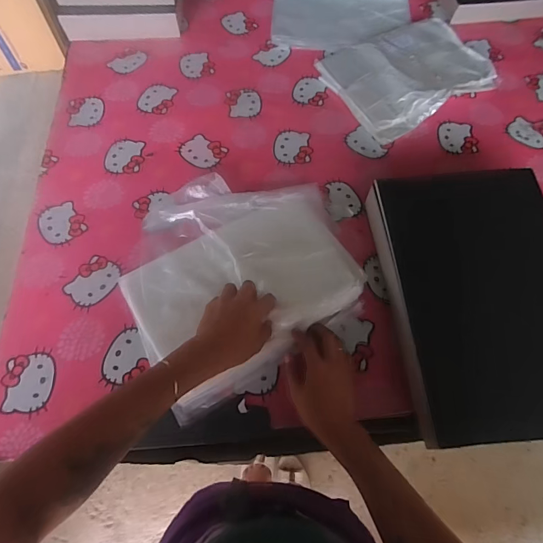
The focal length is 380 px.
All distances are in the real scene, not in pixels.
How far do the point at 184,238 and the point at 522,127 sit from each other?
696 mm

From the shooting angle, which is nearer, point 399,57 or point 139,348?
point 139,348

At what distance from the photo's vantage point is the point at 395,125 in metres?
0.731

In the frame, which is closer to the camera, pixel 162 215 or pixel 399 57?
pixel 162 215

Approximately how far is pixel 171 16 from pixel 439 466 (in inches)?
62.06

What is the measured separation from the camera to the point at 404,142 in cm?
72.3

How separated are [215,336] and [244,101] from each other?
1.732 ft

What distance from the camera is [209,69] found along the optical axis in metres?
0.809

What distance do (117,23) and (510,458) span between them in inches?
68.47

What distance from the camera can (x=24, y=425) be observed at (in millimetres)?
539

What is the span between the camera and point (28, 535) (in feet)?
1.061

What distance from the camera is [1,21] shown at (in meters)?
1.932

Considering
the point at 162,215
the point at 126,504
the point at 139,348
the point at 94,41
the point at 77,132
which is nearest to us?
the point at 139,348

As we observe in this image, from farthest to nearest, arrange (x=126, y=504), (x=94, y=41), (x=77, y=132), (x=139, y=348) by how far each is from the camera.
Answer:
(x=126, y=504) → (x=94, y=41) → (x=77, y=132) → (x=139, y=348)

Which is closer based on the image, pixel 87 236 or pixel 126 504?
pixel 87 236

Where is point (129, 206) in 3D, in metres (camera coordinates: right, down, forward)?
(-0.254, -0.118, 0.668)

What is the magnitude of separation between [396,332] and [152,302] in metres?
0.372

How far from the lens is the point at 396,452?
140.9cm

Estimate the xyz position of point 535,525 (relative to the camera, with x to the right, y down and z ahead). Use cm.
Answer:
(85.9, 81.8, 131.7)

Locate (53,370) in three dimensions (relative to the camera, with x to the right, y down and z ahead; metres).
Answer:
(-0.318, 0.141, 0.567)

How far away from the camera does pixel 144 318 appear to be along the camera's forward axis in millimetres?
580

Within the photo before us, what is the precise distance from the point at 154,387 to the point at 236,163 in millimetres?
442

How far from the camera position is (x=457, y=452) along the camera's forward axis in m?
1.366
